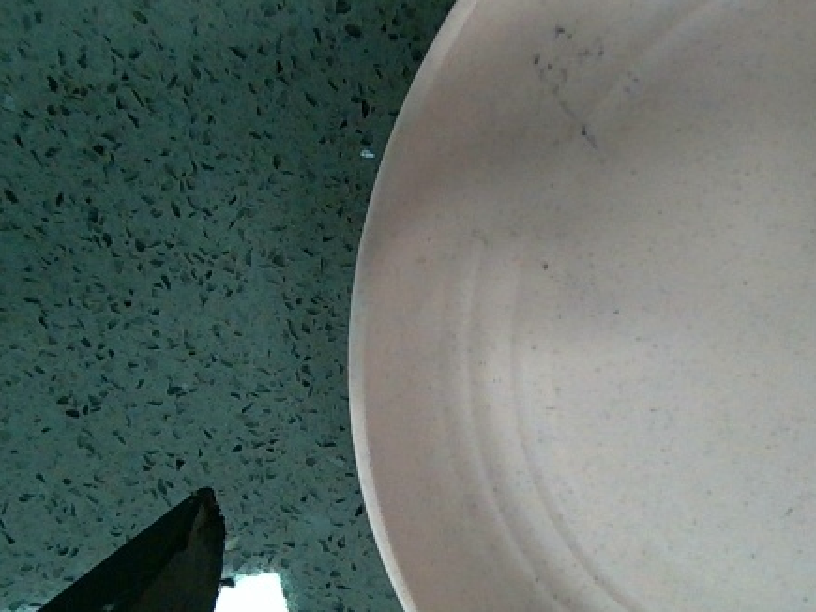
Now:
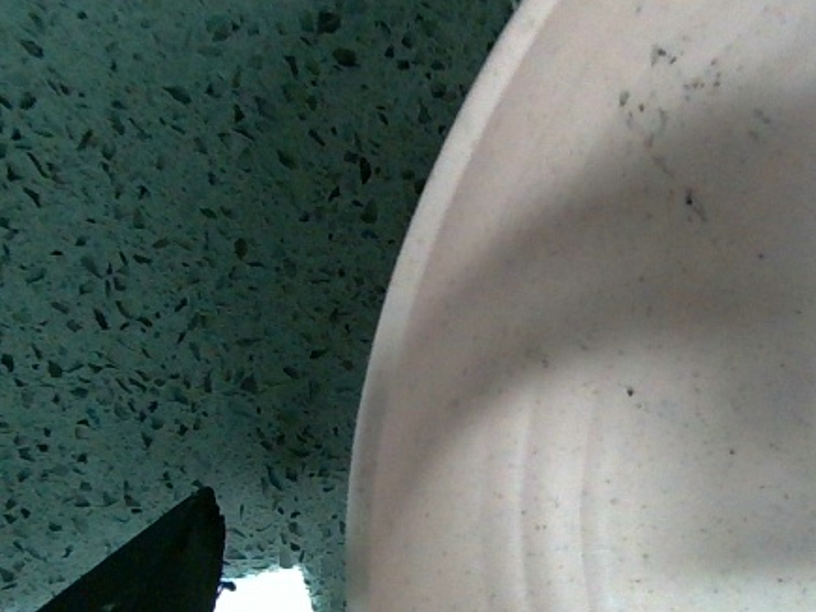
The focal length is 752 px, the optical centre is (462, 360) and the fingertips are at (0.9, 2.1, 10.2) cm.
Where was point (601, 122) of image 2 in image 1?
[521, 75]
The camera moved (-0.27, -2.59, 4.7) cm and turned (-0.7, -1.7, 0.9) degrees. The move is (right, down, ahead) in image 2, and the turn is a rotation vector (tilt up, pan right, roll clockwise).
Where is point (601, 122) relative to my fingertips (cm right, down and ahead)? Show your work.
Same point in image 1: (521, 75)
Lens distortion: small
Without the rotation = (521, 75) rotated by (0.7, 1.7, -0.9) degrees = (539, 63)
Shift in x = 539 - 601 = -62 px
Pixels from centre = 539 - 462 = 77 px
Depth = (focal length * move right - pixels from centre * move ahead) / shift = (752 * (-0.27) - 77 * 4.7) / (-62) = (-203.04 - 361.9) / (-62) = -564.94 / (-62) = 9.1 cm
Right of the camera = (x - centre x) * depth / focal length = (601 - 462) * 9.1 / 752 = 1.7 cm
Down from the camera = (y - centre y) * depth / focal length = (122 - 360) * 9.1 / 752 = -2.9 cm
Offset = (right, down, depth) - fingertips = (1.7, -2.9, 9.1) - (0.9, 2.1, 10.2) = (0.8, -5.0, -1.1) cm
Between the fingers? no
